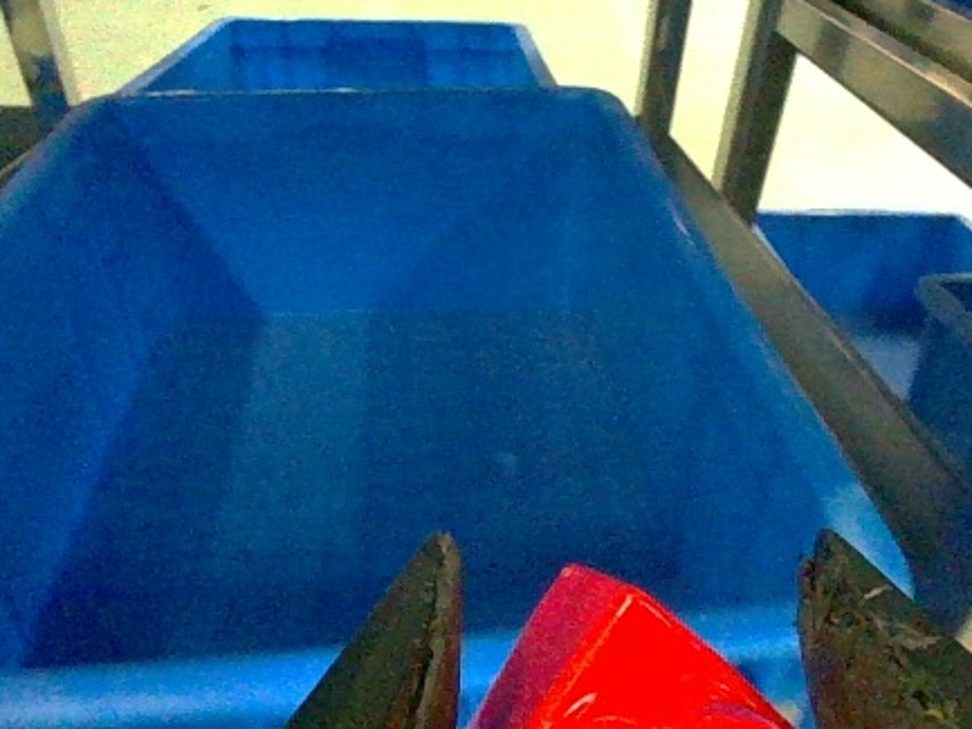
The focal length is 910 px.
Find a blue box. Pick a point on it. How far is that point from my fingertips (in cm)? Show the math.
Where the fingertips would meet: pixel (615, 553), depth ≈ 10.1 cm
Blue box: pixel (241, 54), depth ≈ 90.7 cm
Forward = object depth − fingertip depth = 90.7 − 10.1 = 80.6 cm
Right of the fingertips ≈ -30.5 cm
Down from the fingertips ≈ -32.1 cm
Distance = √(forward² + right² + down²) = √(80.6² + (-30.5)² + (-32.1)²) = 92.0 cm
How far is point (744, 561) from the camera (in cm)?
33.6
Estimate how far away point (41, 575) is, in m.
0.410
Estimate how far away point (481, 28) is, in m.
0.978
